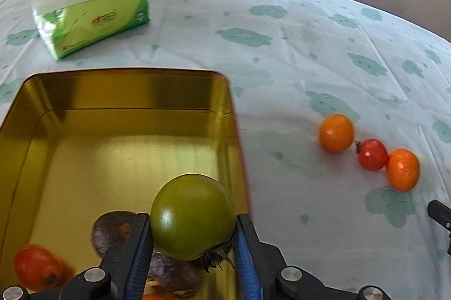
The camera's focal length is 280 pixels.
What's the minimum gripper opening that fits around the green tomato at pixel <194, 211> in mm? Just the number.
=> 35
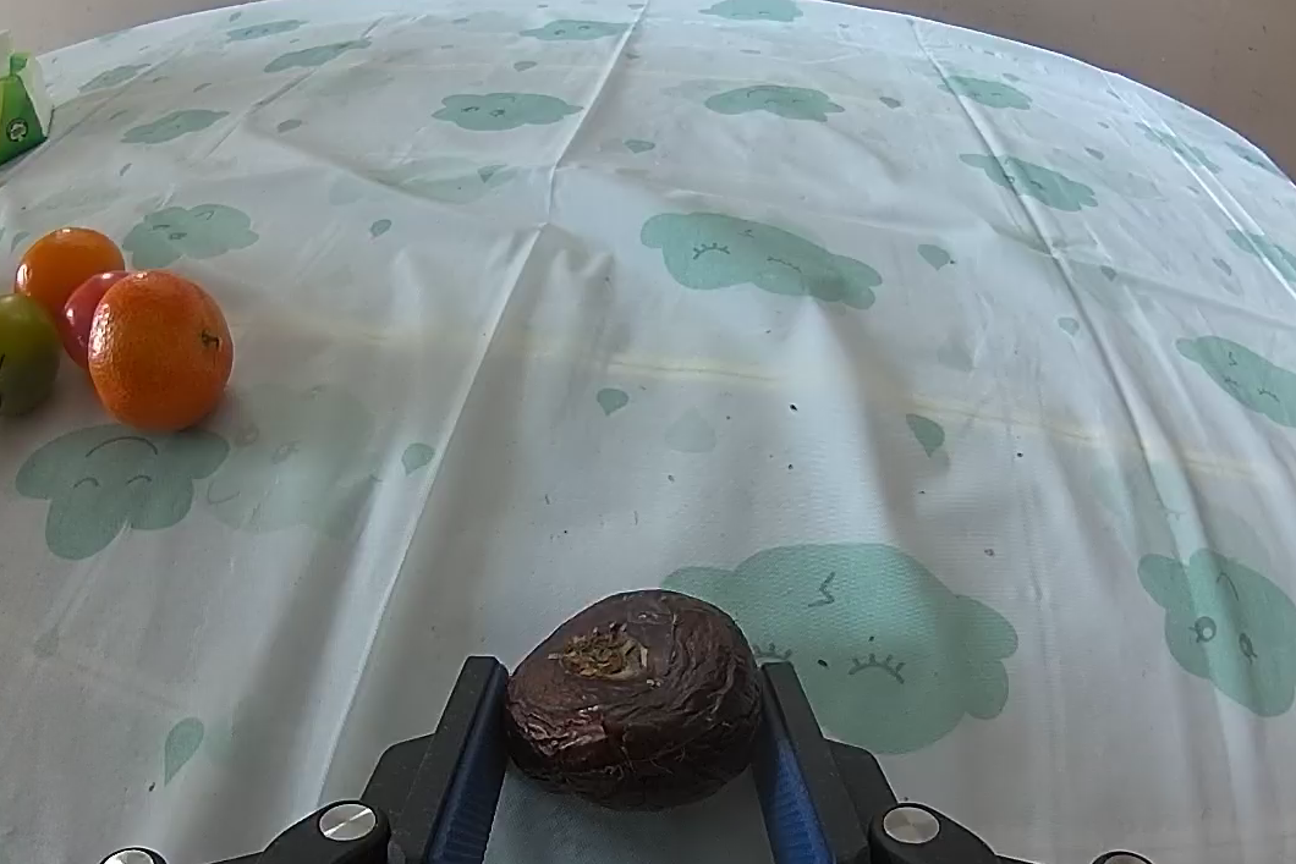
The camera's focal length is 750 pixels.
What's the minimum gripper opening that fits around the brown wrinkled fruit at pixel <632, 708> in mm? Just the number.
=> 36
